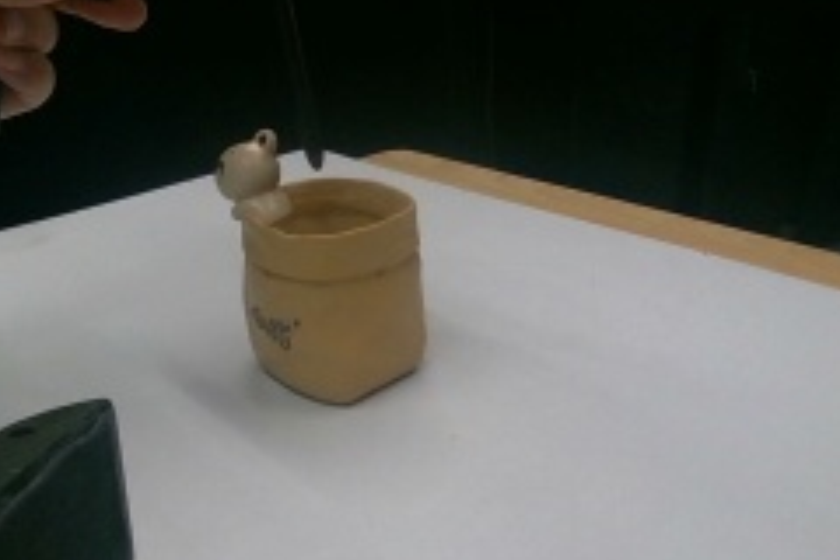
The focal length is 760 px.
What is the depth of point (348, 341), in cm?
31.3
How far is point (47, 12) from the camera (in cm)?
27.3
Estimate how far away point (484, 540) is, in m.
0.26
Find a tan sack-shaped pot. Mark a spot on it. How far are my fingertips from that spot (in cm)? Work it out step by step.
Where the fingertips would meet: pixel (485, 418), depth: about 11.2 cm
Tan sack-shaped pot: pixel (337, 323), depth: about 30.9 cm
Ahead = object depth - fingertip depth = 30.9 - 11.2 = 19.7 cm
Right of the fingertips: about -4.4 cm
Down from the fingertips: about -2.7 cm
Total distance = sqrt(ahead^2 + right^2 + down^2) = sqrt(19.7^2 + (-4.4)^2 + (-2.7)^2) = 20.4 cm
